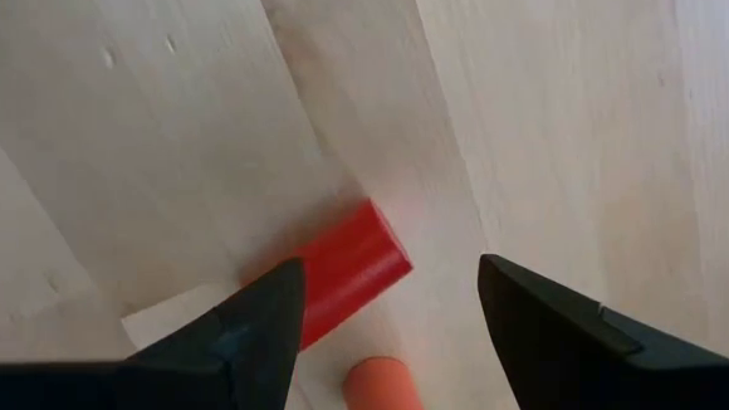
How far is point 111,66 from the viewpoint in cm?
12.5

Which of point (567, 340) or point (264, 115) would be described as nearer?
point (567, 340)

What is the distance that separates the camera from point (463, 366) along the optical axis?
0.587 feet

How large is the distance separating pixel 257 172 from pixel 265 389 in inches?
3.34

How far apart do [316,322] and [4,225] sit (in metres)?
0.109

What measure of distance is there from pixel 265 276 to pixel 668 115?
0.169 meters

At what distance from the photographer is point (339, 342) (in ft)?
0.542

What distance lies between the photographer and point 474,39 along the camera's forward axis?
144mm

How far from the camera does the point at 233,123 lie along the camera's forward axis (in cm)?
13.6

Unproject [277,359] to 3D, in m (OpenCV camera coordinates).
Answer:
(-0.017, 0.030, 0.078)

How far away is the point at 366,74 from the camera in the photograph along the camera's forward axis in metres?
0.140

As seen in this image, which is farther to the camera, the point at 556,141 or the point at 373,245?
the point at 556,141

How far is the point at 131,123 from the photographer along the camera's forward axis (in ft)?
0.428

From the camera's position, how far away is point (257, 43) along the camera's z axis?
0.132m

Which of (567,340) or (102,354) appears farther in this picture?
(102,354)

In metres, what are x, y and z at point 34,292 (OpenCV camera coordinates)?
(-0.116, 0.031, 0.138)

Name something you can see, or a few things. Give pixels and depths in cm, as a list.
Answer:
- red cylinder [334,274]: 13.2 cm

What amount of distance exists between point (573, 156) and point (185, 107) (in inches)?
5.71
